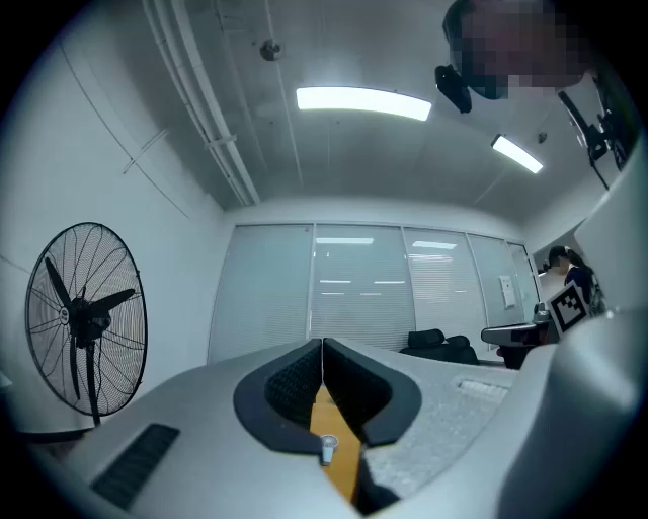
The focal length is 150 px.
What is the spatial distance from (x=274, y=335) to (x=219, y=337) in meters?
0.663

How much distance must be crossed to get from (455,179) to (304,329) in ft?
12.029

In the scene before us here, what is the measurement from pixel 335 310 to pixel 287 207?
1.485 meters

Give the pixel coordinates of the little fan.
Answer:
(328, 446)

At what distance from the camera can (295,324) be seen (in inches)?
56.63

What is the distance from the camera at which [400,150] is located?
6.618 ft

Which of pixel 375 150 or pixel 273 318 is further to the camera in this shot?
pixel 375 150

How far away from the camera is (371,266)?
65.51 inches

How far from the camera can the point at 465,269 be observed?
161.3 cm

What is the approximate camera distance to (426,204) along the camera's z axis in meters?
2.022

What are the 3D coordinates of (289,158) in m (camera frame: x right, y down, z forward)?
(-0.576, -1.701, 2.262)

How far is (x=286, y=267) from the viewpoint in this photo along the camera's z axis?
5.535 ft

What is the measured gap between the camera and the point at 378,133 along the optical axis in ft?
5.999

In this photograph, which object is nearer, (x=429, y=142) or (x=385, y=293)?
(x=385, y=293)

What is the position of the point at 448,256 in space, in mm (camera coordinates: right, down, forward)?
(1634, -40, 1687)

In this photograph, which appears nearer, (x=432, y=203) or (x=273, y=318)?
(x=273, y=318)

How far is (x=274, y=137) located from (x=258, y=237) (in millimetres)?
1626

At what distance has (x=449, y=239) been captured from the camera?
179.0cm
